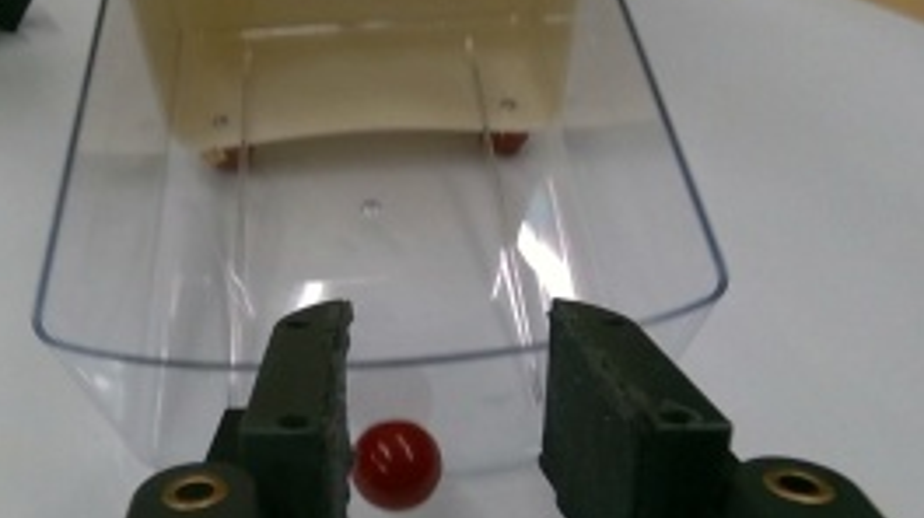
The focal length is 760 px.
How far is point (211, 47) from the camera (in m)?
0.28
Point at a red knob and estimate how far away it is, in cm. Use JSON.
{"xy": [397, 467], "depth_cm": 12.1}
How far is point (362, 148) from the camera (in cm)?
26.4
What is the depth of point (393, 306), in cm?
21.3
